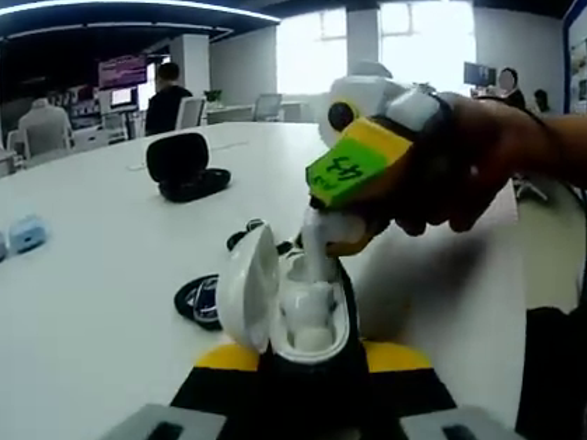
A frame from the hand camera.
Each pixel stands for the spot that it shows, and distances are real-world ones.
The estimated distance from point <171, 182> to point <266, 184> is 0.1 metres.
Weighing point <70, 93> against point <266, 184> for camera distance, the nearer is point <266, 184>.
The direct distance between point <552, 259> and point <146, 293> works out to 1.9 metres.
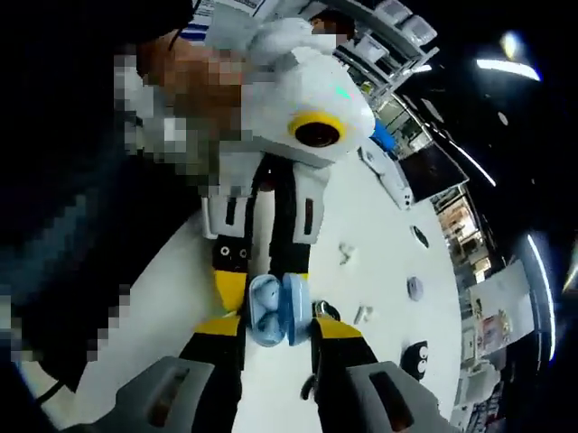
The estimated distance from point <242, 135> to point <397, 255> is 0.4 metres.
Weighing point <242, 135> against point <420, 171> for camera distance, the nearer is point <242, 135>.
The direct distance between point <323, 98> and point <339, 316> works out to 0.2 metres.
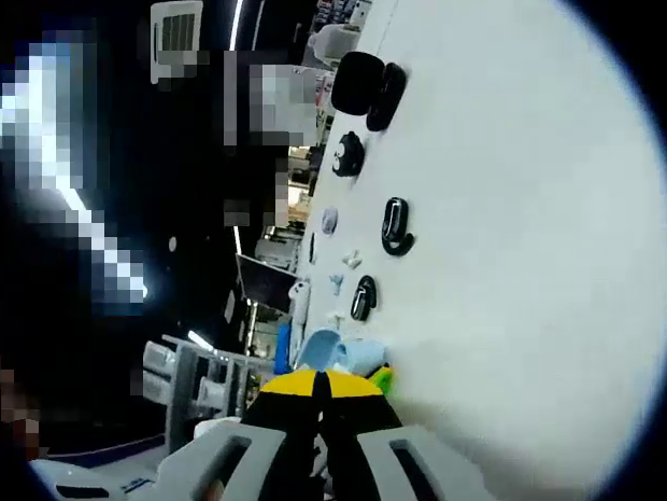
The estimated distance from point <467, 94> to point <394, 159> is 0.1 metres.
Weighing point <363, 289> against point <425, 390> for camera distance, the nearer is point <425, 390>.
